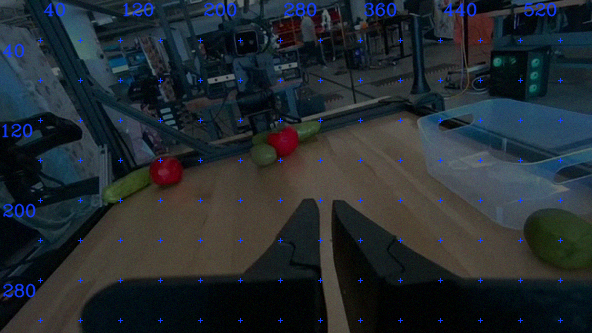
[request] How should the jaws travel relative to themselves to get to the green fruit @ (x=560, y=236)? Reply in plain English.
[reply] Looks like 21.2 cm to the right, 8.7 cm down and 11.9 cm forward.
